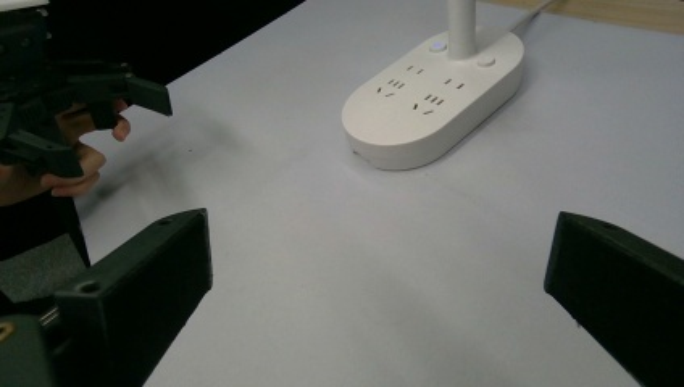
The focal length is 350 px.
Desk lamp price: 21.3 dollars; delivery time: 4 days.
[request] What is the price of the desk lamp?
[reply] 21.3 dollars
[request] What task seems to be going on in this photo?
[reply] A robot gripper with open jaws seems to be getting ready to work at a tabletop.
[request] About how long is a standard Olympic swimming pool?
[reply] A standard Olympic swimming pool is 50 metres long.
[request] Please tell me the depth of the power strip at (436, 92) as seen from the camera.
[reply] 28.7 centimeters
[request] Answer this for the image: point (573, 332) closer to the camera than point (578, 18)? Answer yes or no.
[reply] yes
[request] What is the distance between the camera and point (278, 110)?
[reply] 39.1 centimeters
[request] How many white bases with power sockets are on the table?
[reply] There is one white base with power sockets.
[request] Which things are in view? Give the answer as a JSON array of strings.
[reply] ["white table", "white power strip with a post", "dark gripper jaws", "second dark gripper", "person's hand", "white cord"]
